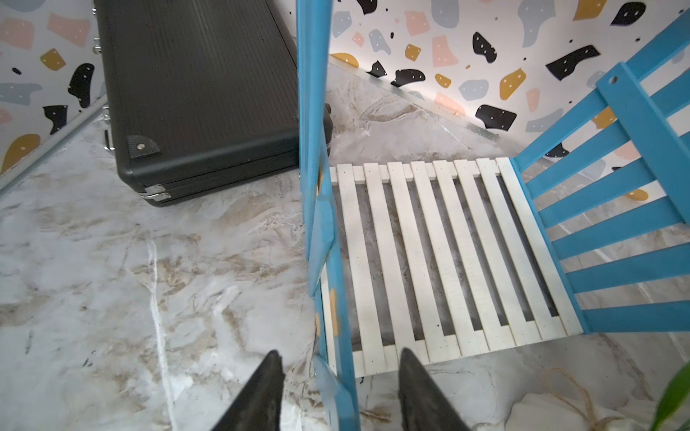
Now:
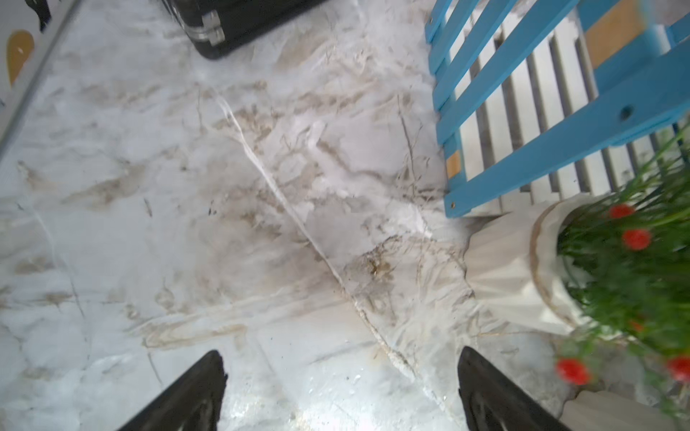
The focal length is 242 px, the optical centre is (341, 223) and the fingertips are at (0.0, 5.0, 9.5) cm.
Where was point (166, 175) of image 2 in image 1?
[64, 311]
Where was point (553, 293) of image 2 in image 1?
out of view
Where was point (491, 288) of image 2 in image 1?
out of view
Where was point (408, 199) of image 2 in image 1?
[294, 400]
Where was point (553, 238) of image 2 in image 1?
out of view
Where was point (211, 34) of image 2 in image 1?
[155, 195]
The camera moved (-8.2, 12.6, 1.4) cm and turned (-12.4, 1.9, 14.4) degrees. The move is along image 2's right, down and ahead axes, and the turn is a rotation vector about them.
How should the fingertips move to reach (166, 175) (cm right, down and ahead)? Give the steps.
Same point in image 1: (64, 311)
Lens distortion: small
With the camera's turn undone = (64, 311) rotated by (12.4, -1.9, -14.4) degrees = (92, 320)
Disparity in y = 320 − 175 = 145 px
Pixels from centre = 320 − 223 = 97 px
Depth = (focal length × move down − pixels from centre × move ahead) ÷ disparity = (242 × 12.6 − 97 × 1.4) ÷ 145 = (3049.2 − 135.8) ÷ 145 = 2913.4 ÷ 145 = 20.1 cm
Right of the camera ≈ -14.5 cm
Down from the camera ≈ -3.7 cm
From the fingertips = (right, down, depth) − fingertips = (-14.5, -3.7, 20.1) − (0.0, 5.0, 9.5) = (-14.5, -8.7, 10.6) cm
Would the fingertips close on that exact spot? no
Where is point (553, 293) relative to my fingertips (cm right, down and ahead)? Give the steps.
Same point in image 1: out of view, so can't triangulate
Estimated depth ≈ 14.8 cm
Right of the camera ≈ 13.0 cm
Down from the camera ≈ 4.0 cm
From the fingertips = (right, down, depth) − fingertips = (13.0, 4.0, 14.8) − (0.0, 5.0, 9.5) = (13.0, -1.0, 5.3) cm
Would the fingertips close on that exact spot? no
